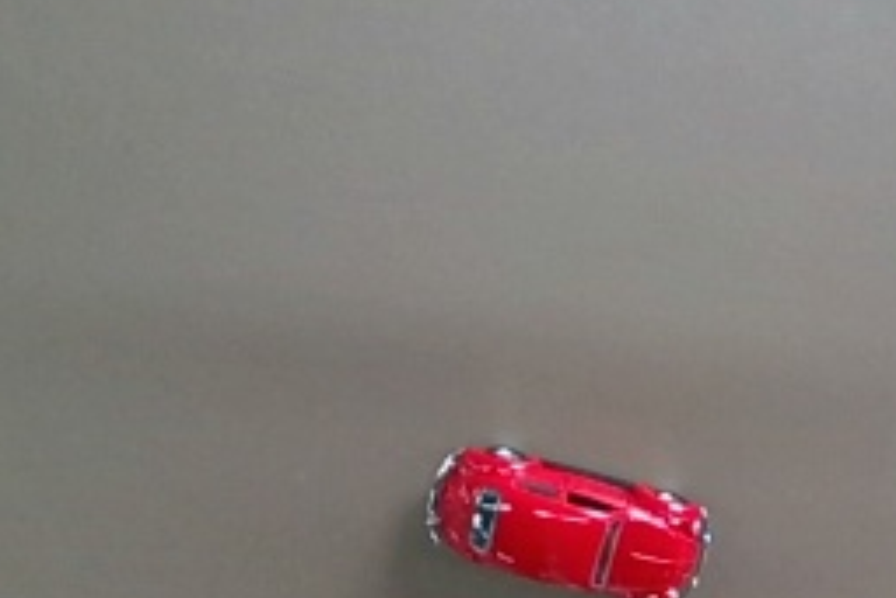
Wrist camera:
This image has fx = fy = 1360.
Side to side, the width of the little car at <537, 519> is about 45 millimeters.
The little car at <537, 519> lies at roughly 516 millimeters from the camera.
Tip to tip, the little car at <537, 519> measures about 108 millimeters.
